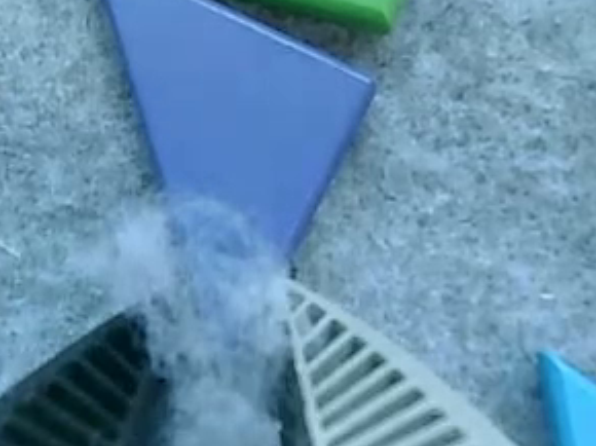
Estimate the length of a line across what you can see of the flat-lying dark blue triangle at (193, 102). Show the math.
True size ≈ 2.5 cm
Opposite edges: (158, 174), (238, 14)
Size in pixels = sqrt((238 - 158)^2 + (174 - 14)^2) = 179 px
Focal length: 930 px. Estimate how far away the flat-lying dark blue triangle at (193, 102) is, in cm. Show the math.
Depth = focal length * true size / size in pixels = 930 * 2.5 / 179 = 13.0 cm
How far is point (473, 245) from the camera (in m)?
0.133
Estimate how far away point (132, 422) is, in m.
0.103
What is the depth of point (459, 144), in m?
0.136
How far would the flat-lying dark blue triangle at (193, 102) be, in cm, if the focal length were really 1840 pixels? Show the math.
Depth = focal length * true size / size in pixels = 1840 * 2.5 / 179 = 25.7 cm
